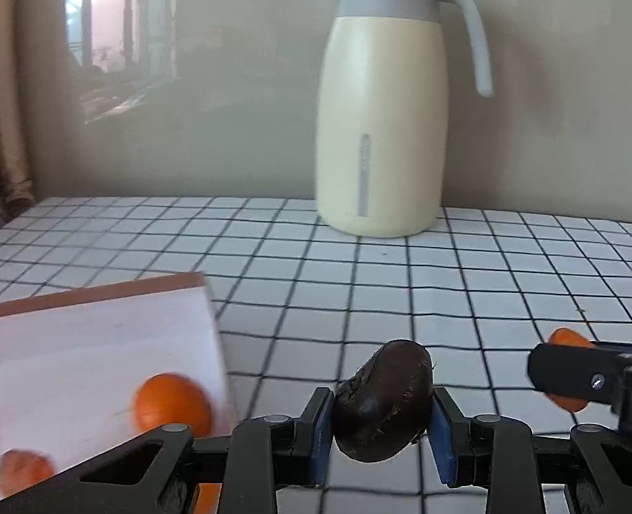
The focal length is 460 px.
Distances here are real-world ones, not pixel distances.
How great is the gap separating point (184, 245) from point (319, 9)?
1.036 ft

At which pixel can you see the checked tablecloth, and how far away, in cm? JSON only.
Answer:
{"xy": [567, 268], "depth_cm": 39.9}

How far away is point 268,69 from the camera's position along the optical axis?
540 mm

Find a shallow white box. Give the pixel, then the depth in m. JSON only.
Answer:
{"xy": [72, 318], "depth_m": 0.283}

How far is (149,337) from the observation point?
11.79 inches

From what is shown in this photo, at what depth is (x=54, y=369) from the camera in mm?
272

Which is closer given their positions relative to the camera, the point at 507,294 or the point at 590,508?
the point at 590,508

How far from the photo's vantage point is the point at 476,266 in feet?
1.33

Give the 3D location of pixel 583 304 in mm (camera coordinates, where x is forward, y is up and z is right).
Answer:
(342, -38, 224)

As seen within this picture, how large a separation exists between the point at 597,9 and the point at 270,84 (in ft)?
1.39

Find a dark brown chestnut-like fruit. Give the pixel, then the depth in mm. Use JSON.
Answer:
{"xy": [383, 408], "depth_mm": 127}

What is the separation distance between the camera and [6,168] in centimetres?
59.7

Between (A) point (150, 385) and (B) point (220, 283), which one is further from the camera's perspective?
(B) point (220, 283)

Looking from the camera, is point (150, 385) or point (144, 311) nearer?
point (150, 385)

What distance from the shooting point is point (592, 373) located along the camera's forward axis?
125 millimetres

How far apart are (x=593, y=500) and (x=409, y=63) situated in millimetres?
399

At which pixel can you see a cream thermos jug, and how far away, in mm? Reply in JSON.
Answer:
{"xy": [381, 107], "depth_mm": 406}

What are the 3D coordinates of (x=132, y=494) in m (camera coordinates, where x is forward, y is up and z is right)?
(0.067, -0.039, -0.033)

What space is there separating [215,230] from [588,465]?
448 mm

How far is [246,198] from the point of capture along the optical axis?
0.57 meters

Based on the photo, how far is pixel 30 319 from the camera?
0.27 metres
